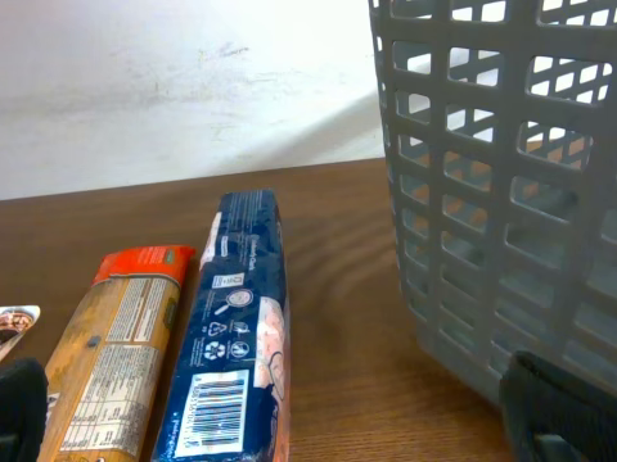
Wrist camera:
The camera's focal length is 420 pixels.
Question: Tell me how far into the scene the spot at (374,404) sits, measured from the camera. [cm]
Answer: roughly 28.1 centimeters

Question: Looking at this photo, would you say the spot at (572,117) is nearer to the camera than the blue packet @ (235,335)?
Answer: yes

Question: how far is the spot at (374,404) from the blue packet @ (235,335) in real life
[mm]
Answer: roughly 110 millimeters

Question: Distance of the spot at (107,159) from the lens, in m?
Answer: roughly 0.604 meters

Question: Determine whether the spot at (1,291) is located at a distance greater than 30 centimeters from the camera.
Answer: yes

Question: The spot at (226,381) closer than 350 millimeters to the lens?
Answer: yes

